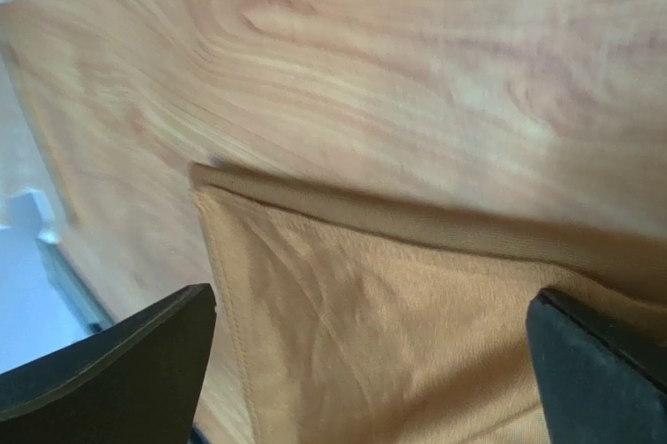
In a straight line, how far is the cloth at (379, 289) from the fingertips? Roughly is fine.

Something like 6 cm.

